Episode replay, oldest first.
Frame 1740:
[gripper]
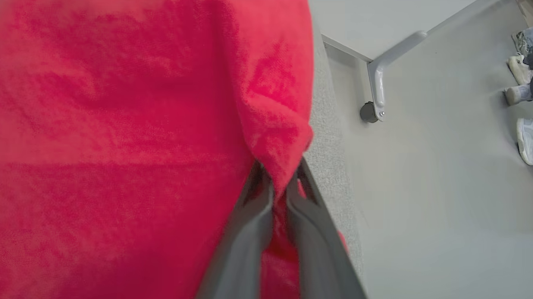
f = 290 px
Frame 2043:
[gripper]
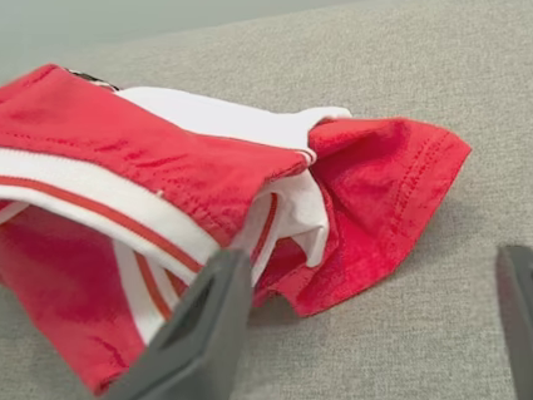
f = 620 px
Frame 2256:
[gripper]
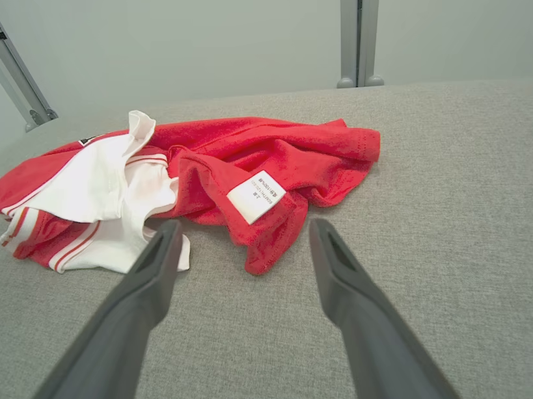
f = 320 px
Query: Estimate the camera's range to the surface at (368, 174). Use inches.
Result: approximately 11.8 inches
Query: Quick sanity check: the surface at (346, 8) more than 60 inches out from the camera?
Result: no
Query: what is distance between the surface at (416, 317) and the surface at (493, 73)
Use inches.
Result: approximately 29.6 inches
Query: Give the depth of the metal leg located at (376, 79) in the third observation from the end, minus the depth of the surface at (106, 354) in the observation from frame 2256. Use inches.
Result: 31.6 inches
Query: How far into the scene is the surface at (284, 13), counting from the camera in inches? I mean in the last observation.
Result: approximately 29.3 inches
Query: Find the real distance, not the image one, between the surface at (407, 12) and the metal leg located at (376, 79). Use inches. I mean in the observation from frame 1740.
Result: approximately 7.8 inches
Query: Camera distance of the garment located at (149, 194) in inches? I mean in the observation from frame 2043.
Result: approximately 8.0 inches
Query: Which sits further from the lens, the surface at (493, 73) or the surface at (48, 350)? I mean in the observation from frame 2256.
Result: the surface at (493, 73)
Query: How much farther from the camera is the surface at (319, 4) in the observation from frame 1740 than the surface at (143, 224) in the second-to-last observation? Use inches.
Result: 22.5 inches
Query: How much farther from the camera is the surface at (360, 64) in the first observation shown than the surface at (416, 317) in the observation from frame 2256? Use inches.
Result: 31.1 inches
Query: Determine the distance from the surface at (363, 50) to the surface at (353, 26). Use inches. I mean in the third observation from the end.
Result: approximately 5.2 inches
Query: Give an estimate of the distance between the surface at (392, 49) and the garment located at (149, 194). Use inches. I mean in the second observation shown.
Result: approximately 9.5 inches
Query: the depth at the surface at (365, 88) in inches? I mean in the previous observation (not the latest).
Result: approximately 14.3 inches
